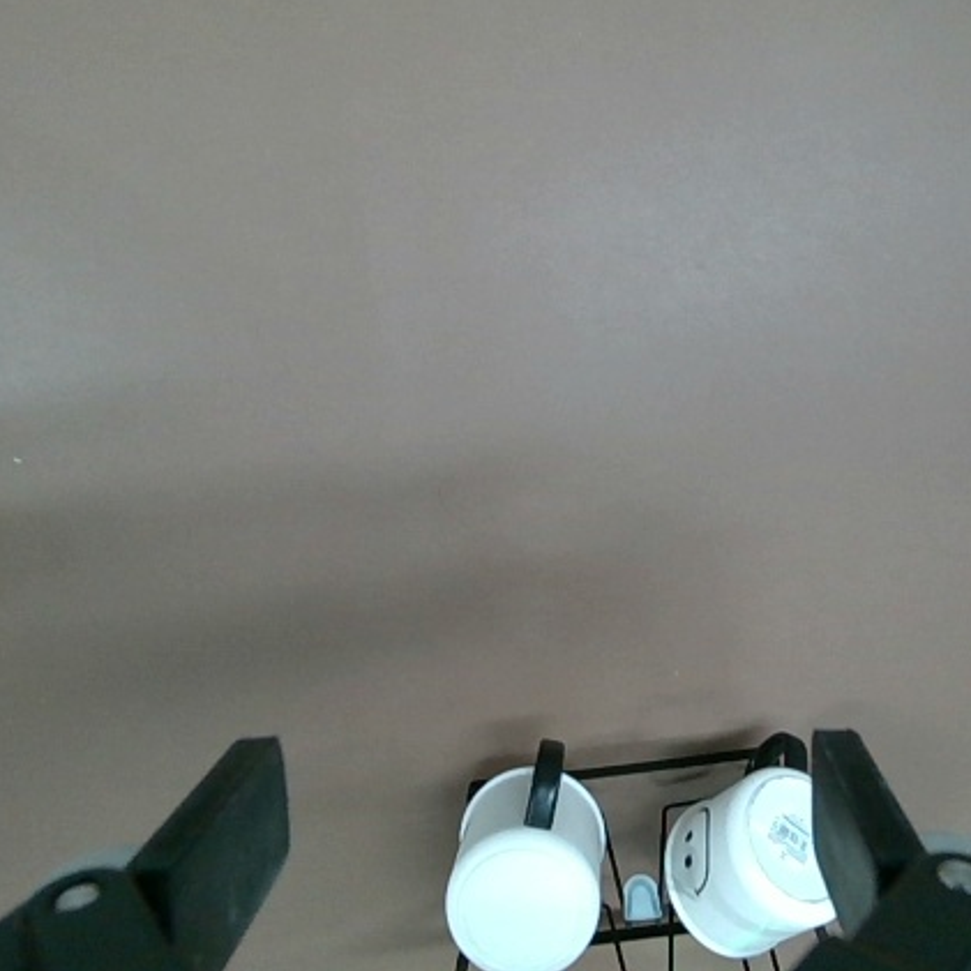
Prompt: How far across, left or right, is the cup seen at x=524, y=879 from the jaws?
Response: Probably 3.3 cm to the left.

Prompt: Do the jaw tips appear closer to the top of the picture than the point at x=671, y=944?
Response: Yes.

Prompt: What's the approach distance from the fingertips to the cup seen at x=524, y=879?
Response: Close to 29.7 cm.

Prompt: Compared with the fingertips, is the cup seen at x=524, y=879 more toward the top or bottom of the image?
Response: The cup seen at x=524, y=879 is nearer the bottom of the image than the fingertips.

